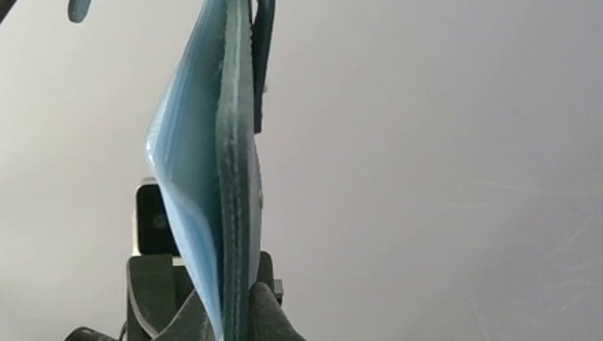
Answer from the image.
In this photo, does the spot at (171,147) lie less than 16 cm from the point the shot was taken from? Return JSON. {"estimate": true}
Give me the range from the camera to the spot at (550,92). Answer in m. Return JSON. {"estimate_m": 0.611}
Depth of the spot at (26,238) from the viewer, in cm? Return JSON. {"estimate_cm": 66.5}
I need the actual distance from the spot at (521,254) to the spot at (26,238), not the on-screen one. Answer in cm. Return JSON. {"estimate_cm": 54.5}
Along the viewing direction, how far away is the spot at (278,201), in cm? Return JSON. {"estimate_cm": 63.7}
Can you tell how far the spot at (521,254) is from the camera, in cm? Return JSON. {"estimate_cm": 61.2}
